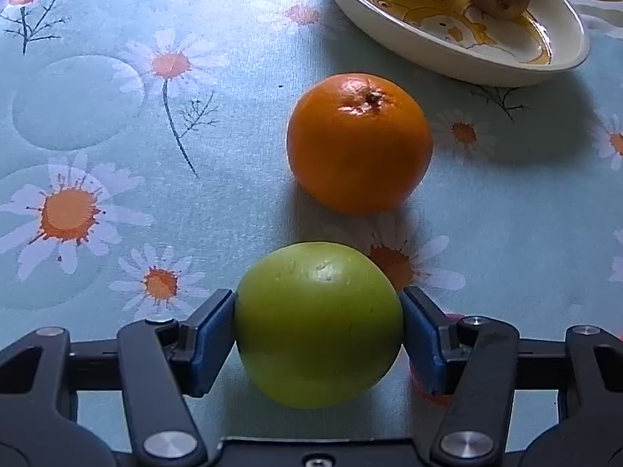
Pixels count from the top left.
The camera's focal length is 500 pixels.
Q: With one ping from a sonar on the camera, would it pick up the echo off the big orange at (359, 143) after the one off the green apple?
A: yes
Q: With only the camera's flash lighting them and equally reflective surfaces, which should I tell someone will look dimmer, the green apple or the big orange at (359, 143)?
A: the big orange
